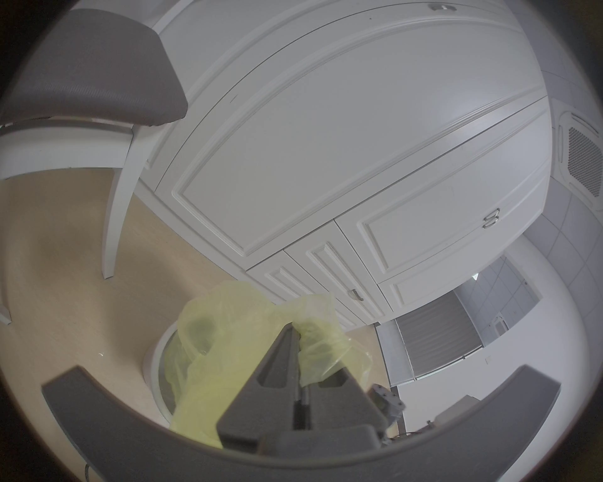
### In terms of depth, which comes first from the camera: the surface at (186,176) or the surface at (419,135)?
The surface at (419,135)

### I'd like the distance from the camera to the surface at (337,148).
333 millimetres

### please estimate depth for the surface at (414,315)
5443 millimetres

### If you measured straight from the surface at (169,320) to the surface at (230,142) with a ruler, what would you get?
476 millimetres

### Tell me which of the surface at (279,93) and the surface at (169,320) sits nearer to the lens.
The surface at (279,93)

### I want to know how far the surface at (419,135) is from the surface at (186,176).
600 millimetres

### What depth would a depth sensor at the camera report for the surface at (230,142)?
317 millimetres

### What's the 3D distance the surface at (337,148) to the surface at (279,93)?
171 millimetres

